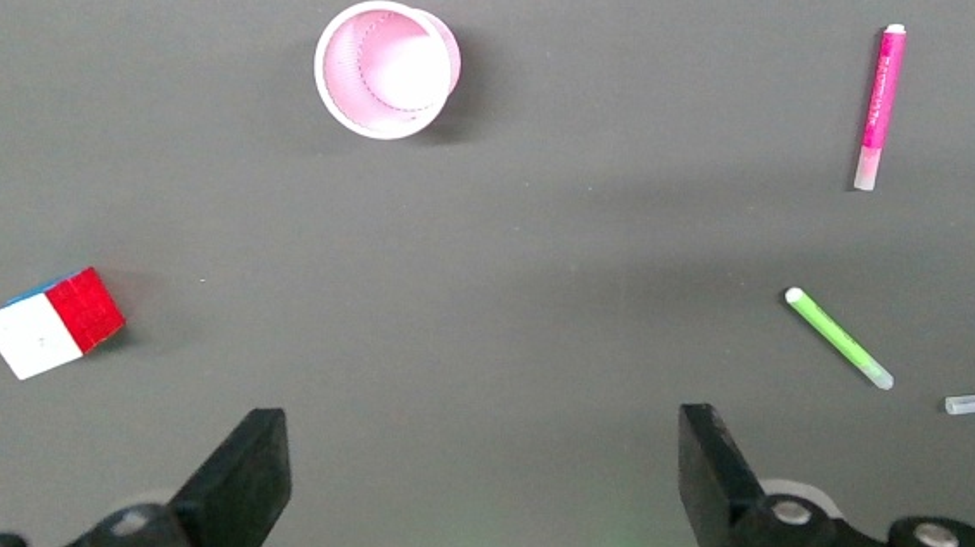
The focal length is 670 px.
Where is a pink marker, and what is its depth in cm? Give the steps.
Pixel: (880, 107)
Edge pixels: (865, 191), (896, 25)
Apparent size = sqrt((896 - 865)^2 + (191 - 25)^2) = 169 px
Real size: about 13.4 cm
Distance = focal length * real size / apparent size = 670 * 13.4 / 169 = 53.1 cm
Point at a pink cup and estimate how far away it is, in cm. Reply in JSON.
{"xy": [385, 71], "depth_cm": 53.3}
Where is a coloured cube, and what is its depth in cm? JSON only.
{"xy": [52, 321], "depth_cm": 53.2}
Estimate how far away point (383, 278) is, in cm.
58.4
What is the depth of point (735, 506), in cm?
11.3
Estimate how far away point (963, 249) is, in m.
0.573
